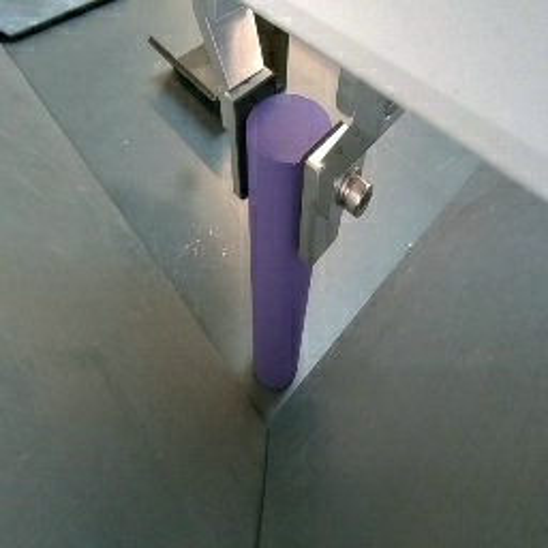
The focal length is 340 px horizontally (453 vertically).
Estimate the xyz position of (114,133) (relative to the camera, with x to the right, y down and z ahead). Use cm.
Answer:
(-16.4, -11.2, 35.5)

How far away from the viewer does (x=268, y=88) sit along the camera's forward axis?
131 mm

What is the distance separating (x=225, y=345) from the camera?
0.818 feet

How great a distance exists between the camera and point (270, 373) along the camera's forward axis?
219mm

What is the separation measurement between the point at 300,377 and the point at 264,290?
0.296 feet

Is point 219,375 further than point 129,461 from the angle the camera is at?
Yes

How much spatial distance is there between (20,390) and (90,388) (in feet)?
0.090

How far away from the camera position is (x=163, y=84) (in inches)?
15.61

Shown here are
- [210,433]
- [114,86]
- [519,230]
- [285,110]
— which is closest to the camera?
[285,110]

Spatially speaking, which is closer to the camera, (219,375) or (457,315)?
(457,315)

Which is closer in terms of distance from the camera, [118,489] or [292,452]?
[118,489]

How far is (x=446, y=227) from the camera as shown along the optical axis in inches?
10.79

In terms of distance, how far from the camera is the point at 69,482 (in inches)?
4.83

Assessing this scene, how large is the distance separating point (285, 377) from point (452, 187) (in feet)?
0.763

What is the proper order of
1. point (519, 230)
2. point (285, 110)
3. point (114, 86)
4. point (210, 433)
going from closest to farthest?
point (285, 110) < point (210, 433) < point (519, 230) < point (114, 86)

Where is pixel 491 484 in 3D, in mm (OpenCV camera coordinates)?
(76, 54, 112)

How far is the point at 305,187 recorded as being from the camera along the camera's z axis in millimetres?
116

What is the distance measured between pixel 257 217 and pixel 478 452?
0.108 meters

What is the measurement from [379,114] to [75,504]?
0.469 feet

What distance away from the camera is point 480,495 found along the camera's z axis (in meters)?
0.112

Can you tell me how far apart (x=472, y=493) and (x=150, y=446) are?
13.0 cm

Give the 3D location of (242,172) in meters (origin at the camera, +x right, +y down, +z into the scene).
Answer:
(-0.011, -0.033, 0.146)

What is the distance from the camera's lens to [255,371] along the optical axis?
0.761 feet
